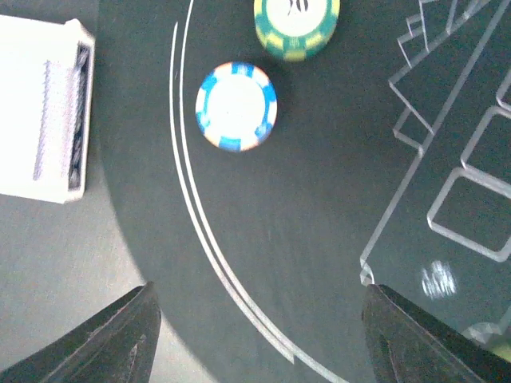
- Tell me the end-effector-frame translation to the blue-rimmed chip.
Options: left 0.5 in; up 1.9 in; forward 3.3 in | left 0.5 in; down 1.9 in; forward 3.3 in
- left 0.5 in; up 1.9 in; forward 3.3 in
